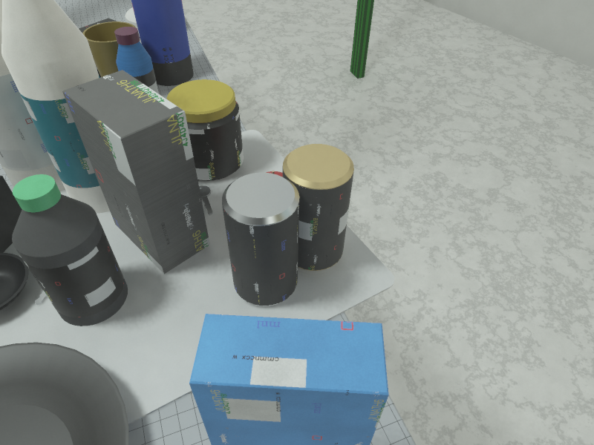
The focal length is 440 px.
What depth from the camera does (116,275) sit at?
16.35 inches

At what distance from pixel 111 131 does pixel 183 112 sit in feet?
0.196

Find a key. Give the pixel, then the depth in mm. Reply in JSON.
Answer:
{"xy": [205, 196], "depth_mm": 547}

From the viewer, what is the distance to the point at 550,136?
2243 mm

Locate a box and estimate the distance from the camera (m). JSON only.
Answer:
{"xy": [142, 165], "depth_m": 0.371}

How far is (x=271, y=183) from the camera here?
38.2 cm

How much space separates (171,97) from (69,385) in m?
0.326

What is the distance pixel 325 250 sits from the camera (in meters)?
0.444

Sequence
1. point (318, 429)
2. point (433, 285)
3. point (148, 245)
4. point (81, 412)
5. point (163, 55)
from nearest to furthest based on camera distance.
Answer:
point (318, 429) → point (81, 412) → point (148, 245) → point (163, 55) → point (433, 285)

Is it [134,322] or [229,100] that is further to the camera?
[229,100]

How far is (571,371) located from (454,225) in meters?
0.653

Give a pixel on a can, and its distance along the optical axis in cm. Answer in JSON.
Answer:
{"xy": [263, 236], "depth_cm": 36.2}

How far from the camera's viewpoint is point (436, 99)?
8.167ft

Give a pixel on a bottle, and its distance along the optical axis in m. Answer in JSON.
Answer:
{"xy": [67, 252], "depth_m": 0.352}

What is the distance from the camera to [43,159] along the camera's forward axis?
1.699ft

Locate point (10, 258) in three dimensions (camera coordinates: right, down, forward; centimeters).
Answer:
(-29.5, 3.7, 45.4)

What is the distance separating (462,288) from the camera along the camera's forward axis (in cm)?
156.1

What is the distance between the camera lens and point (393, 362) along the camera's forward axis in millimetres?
1360

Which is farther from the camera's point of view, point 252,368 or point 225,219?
point 225,219

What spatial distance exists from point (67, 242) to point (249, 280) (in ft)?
0.507

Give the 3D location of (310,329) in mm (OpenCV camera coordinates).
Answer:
(7, 53, 216)
